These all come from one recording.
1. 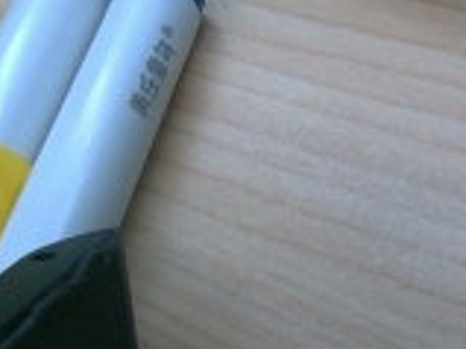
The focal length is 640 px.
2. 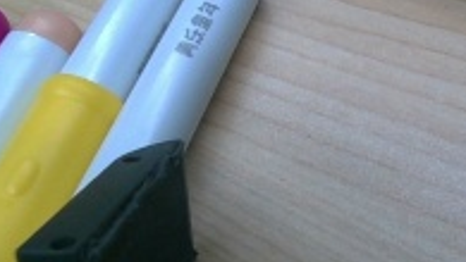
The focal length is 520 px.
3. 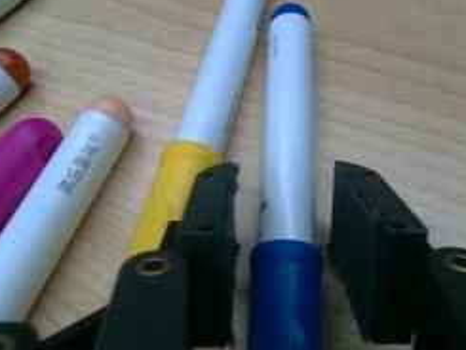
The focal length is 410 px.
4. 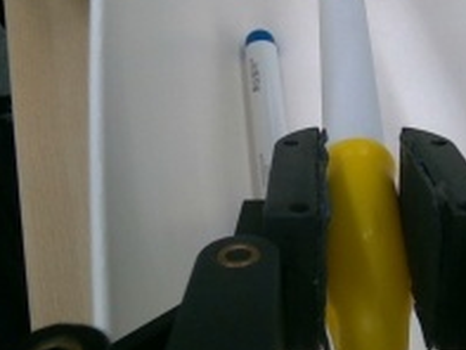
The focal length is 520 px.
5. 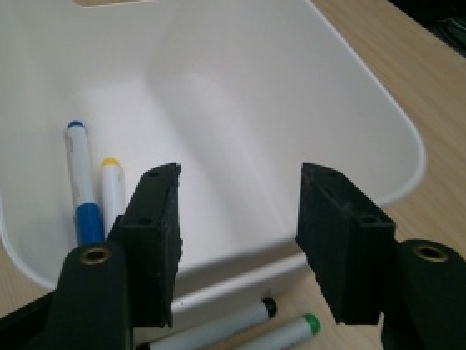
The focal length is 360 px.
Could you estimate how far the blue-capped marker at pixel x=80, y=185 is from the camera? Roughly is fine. 0.27 m
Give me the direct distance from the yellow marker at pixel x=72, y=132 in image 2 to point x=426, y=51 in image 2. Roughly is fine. 0.08 m
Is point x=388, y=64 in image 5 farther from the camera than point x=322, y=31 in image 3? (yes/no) Yes
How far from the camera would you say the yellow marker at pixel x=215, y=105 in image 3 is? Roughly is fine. 0.11 m
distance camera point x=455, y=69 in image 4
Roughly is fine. 0.23 m
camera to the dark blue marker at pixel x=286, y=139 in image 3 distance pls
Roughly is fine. 0.10 m
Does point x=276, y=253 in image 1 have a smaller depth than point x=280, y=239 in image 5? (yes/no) Yes
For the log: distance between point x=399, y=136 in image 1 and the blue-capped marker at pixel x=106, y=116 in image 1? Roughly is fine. 0.05 m
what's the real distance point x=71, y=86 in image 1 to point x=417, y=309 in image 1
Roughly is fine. 0.07 m
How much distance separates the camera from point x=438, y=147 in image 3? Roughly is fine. 0.12 m
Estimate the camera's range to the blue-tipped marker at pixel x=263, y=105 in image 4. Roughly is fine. 0.22 m
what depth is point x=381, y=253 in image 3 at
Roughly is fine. 0.07 m
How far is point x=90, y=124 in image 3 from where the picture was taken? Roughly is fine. 0.12 m
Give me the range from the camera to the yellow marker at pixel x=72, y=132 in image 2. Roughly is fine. 0.10 m
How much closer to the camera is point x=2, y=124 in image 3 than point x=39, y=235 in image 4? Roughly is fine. 0.10 m
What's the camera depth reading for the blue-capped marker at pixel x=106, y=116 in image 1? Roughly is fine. 0.11 m
